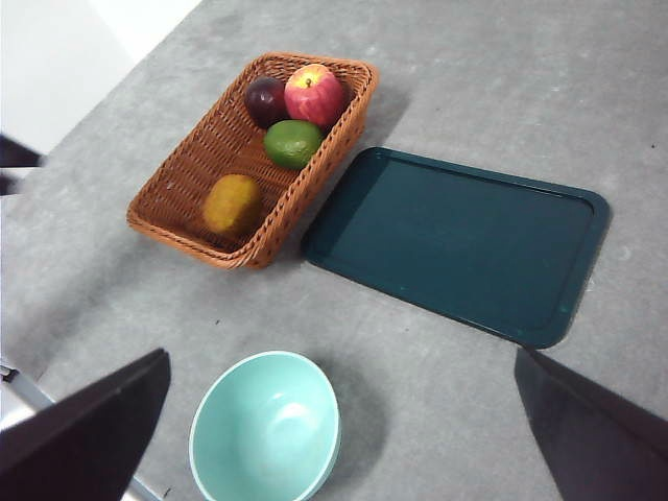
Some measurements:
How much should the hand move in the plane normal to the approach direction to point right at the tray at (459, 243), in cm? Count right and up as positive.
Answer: (11.1, -8.5)
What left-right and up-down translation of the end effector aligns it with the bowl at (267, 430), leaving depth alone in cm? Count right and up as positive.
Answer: (-6.3, -21.5)
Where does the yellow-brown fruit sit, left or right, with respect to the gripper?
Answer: left
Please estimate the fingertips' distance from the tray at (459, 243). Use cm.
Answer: 34.4
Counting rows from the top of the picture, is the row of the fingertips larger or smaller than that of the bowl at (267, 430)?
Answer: Smaller.
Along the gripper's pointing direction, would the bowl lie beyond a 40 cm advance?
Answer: No.
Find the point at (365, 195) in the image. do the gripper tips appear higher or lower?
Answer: Lower.
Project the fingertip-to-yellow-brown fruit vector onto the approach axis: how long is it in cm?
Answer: 37.8
